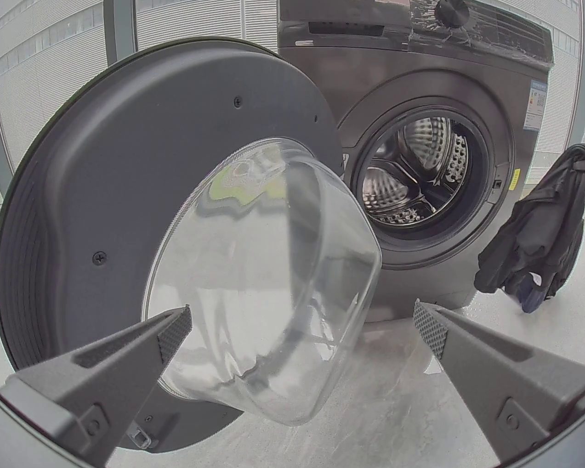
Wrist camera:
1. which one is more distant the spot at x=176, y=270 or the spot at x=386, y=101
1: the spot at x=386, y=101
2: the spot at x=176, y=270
1
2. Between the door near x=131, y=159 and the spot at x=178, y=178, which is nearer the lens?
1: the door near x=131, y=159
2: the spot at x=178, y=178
1
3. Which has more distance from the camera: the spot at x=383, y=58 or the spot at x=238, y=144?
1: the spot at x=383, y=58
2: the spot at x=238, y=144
1
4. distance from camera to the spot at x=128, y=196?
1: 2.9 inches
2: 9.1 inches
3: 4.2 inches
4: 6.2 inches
3
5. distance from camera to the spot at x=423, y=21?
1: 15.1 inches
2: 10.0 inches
2
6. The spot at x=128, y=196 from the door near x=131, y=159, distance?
0.8 inches.
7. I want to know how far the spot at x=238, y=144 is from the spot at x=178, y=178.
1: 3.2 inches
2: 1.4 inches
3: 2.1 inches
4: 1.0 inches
3
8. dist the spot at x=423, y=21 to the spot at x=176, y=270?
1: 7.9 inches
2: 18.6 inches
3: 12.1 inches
2
